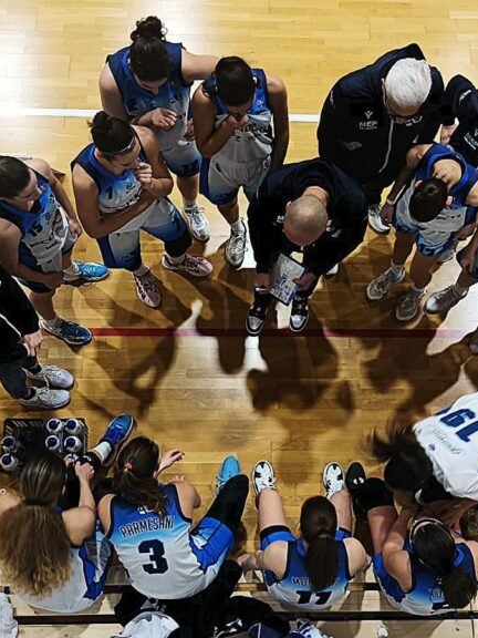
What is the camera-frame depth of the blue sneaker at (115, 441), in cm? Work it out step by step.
Opposite edges: (134, 418), (103, 462)
Real size parallel to the image plane ≈ 37.0 cm
Size in pixels = sqrt((134 - 103)^2 + (462 - 418)^2) = 54 px
Focal length ≈ 700 px
Distance from the camera = focal length * real size / size in pixels = 700 * 37.0 / 54 = 479.6 cm
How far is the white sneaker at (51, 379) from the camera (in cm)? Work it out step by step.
Opposite edges: (30, 374), (73, 386)
Real size parallel to the image plane ≈ 31.8 cm
Size in pixels = sqrt((73 - 30)^2 + (386 - 374)^2) = 45 px
Distance from the camera = focal length * real size / size in pixels = 700 * 31.8 / 45 = 494.7 cm
